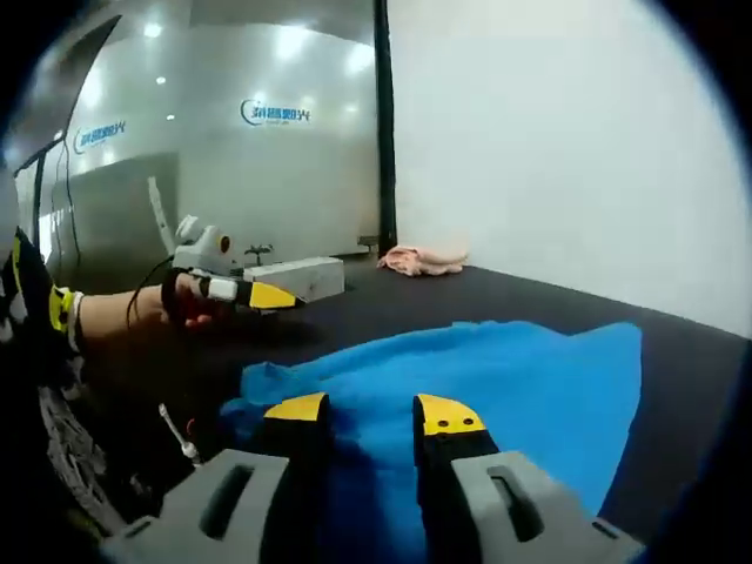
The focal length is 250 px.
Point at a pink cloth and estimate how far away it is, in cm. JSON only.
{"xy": [411, 261], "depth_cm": 58.9}
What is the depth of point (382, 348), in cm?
19.3
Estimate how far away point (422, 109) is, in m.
0.717
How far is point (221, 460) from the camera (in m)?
0.048
